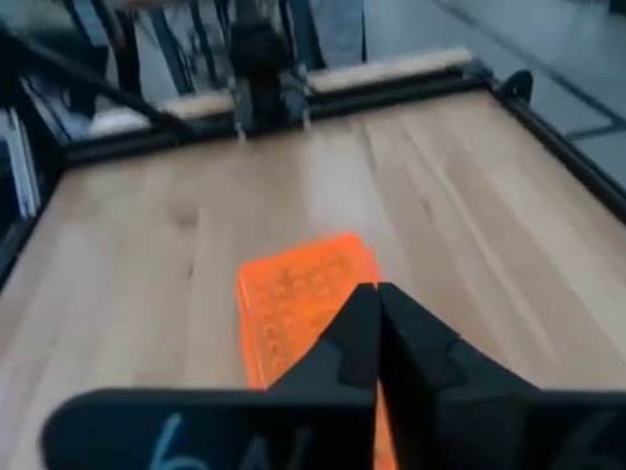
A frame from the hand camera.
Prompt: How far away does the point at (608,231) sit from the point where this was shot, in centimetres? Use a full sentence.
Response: The point at (608,231) is at a depth of 43.2 centimetres.

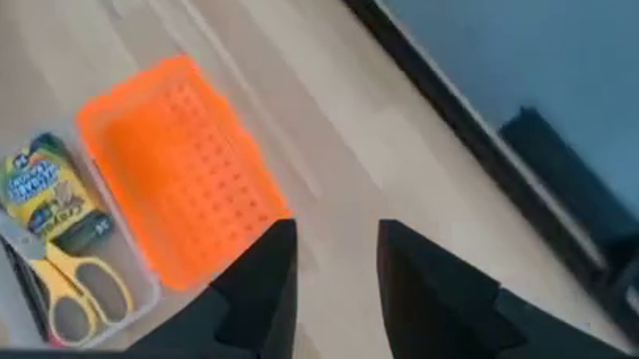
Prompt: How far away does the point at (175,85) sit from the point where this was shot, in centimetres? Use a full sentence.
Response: The point at (175,85) is at a depth of 53.7 centimetres.

